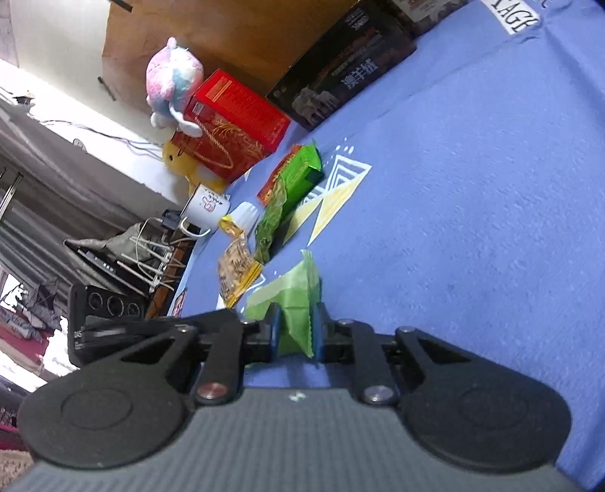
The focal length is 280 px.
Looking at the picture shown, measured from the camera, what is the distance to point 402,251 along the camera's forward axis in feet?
0.441

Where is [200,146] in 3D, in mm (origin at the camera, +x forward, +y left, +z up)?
(577, 209, 214)

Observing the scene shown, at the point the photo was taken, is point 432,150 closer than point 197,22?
Yes

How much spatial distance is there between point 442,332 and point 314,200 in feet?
0.580

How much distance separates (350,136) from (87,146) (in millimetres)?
922

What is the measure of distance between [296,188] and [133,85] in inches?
26.83

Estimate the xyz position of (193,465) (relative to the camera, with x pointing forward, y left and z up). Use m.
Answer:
(0.034, 0.017, -0.038)

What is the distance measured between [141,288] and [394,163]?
0.888 metres

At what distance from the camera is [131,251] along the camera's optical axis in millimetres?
841

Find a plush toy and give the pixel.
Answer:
(174, 80)

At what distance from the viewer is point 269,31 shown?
40.4 cm

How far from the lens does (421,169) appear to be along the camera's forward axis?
0.147m

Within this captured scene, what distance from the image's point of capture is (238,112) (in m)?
0.491

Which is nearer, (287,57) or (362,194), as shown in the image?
(362,194)

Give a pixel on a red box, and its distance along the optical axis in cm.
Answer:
[235,125], 48.8 cm

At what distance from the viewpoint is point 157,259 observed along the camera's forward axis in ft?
2.899

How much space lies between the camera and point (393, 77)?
24.7cm

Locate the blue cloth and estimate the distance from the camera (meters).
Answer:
(473, 235), 0.102 meters

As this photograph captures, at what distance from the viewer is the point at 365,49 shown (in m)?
0.257

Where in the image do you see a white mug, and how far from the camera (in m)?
(206, 206), 0.559 m

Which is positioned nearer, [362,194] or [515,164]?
[515,164]
